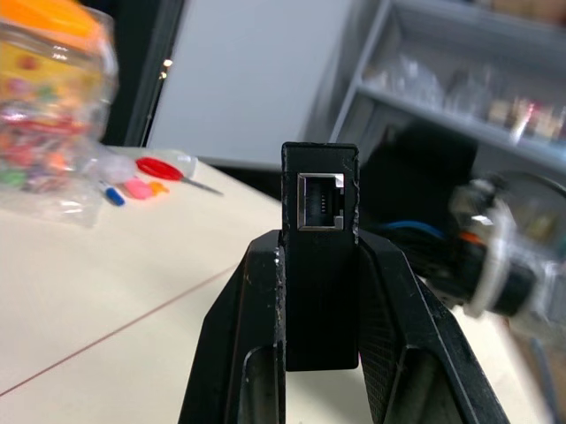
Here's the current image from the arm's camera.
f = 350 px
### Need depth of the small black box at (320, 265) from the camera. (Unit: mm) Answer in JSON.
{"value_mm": 88}

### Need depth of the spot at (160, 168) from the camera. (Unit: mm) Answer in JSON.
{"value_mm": 644}

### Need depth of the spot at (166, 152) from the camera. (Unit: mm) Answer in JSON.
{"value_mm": 784}

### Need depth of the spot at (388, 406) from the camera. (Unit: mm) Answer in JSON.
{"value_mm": 66}

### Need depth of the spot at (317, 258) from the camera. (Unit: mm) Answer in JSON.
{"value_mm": 88}

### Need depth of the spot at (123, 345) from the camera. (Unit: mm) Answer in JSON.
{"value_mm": 248}

